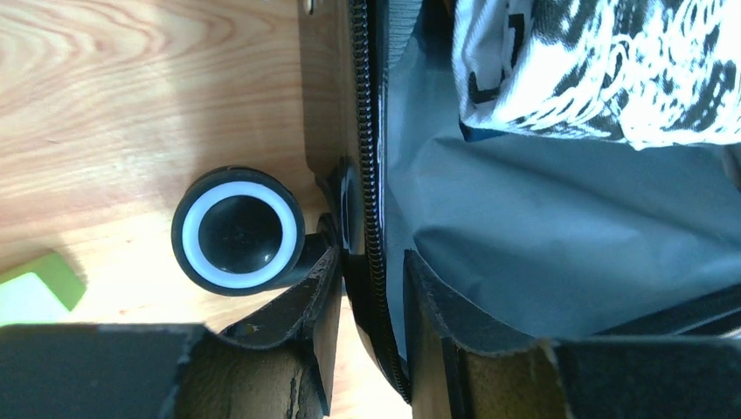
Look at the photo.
**Question:** Suppose this picture is shown in an ordinary, unmirrored preview. Does the wheel seen at (x=238, y=220) appear on the left or right side of the small green block seen at (x=42, y=288)?
**Answer:** right

**Question:** If the arm picks up objects in order from the left of the image to the right, which does it grab first, the small green block seen at (x=42, y=288) or the wheel seen at (x=238, y=220)?
**Answer:** the small green block

**Question:** Rejecting the object shown lower in the frame, which of the wheel seen at (x=238, y=220) or the small green block seen at (x=42, y=288) would be chosen?
**Answer:** the wheel

